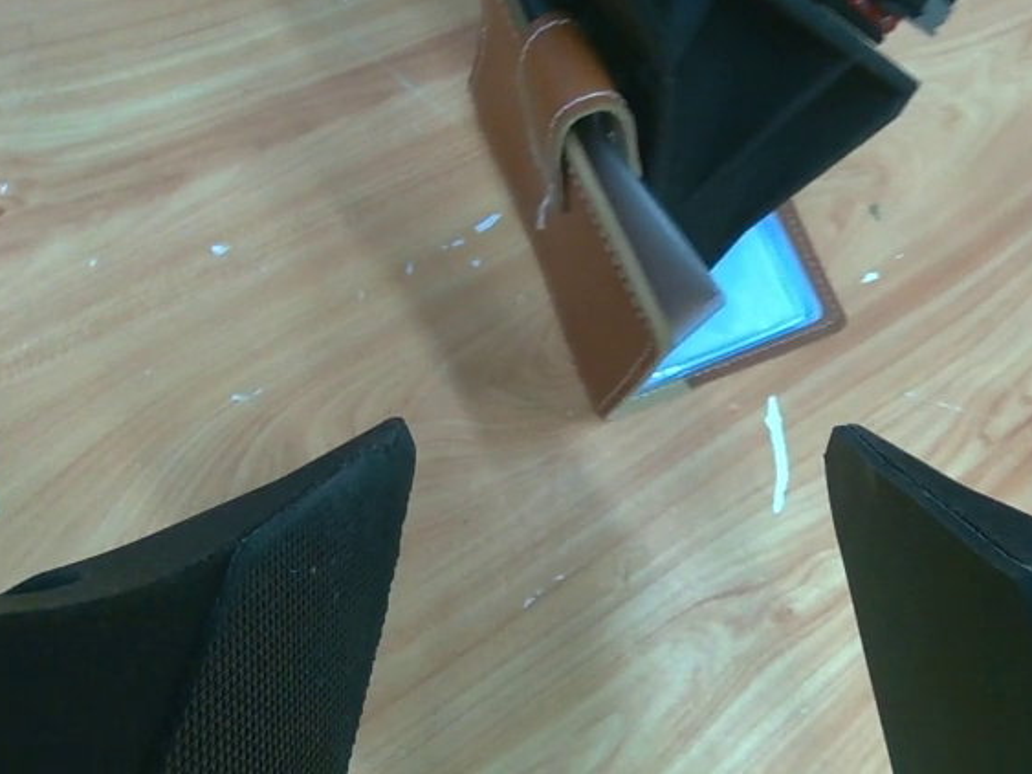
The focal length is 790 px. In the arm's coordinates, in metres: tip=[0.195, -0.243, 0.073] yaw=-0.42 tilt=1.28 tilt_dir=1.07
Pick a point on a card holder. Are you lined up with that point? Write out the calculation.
Card holder: pixel (657, 342)
Spot straight below the gripper: (553, 504)
Offset right in the picture ≈ 0.006 m
Offset up in the picture ≈ 0.020 m
Picture right, in the arm's axes = (cos(yaw), sin(yaw)) = (cos(-0.42), sin(-0.42)) = (0.913, -0.408)
Picture up, in the arm's axes = (-sin(yaw), cos(yaw)) = (0.408, 0.913)
Move = offset right × picture right + offset up × picture up = 0.006 × (0.913, -0.408) + 0.020 × (0.408, 0.913) = (0.014, 0.016) m
New position = tip + move = (0.195, -0.243) + (0.014, 0.016) = (0.209, -0.227) m
Length of the move = √(0.014² + 0.016²) = 0.021 m
Lined up (within 0.02 m)? 0.021 ≥ 0.02, so no
